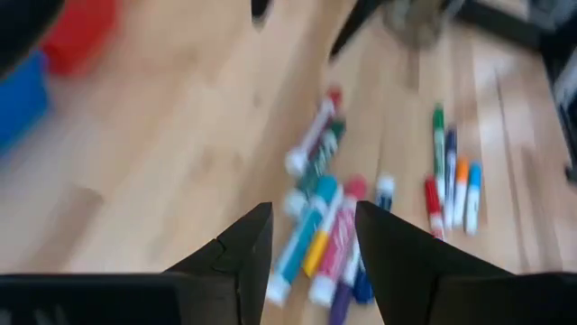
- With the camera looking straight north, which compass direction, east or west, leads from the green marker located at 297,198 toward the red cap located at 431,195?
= east
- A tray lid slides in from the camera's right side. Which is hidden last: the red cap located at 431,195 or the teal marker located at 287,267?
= the teal marker
